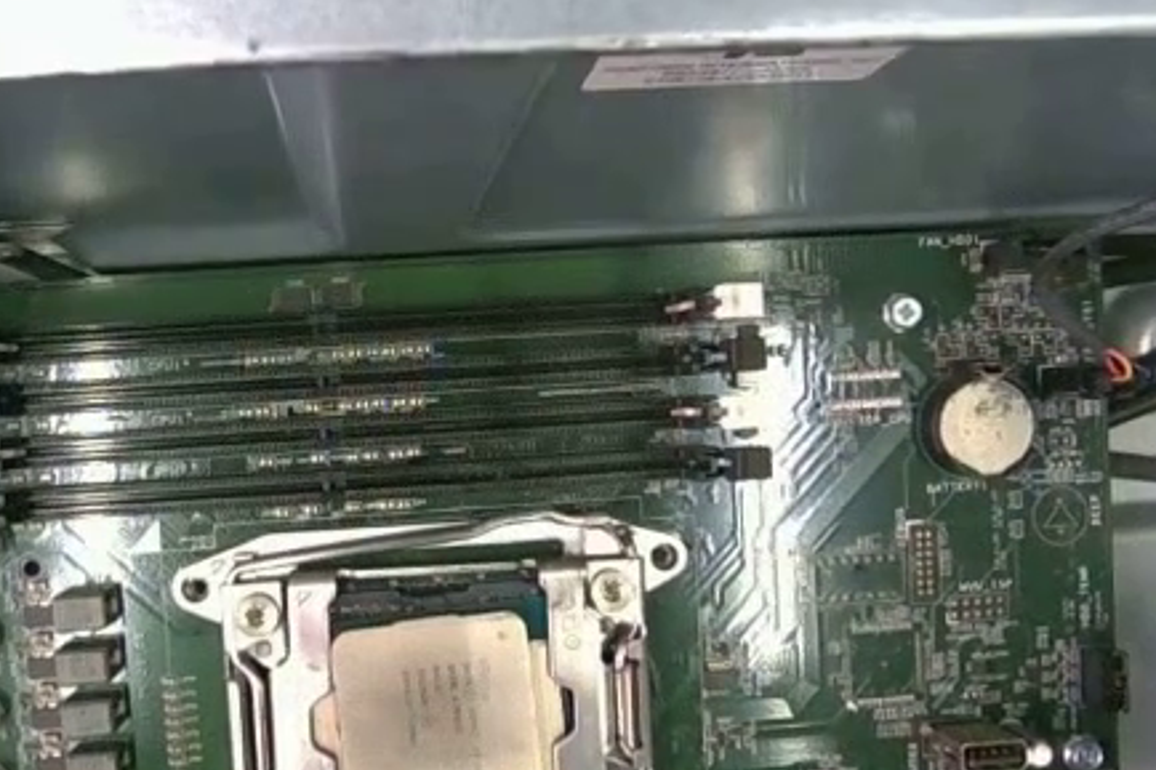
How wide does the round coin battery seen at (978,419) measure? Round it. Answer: approximately 2 cm
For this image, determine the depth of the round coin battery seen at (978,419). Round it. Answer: approximately 21 cm
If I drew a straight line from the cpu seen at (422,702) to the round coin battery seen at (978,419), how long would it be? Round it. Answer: approximately 13 cm
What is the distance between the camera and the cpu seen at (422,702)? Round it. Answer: approximately 21 cm
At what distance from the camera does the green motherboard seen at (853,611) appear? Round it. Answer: approximately 22 cm
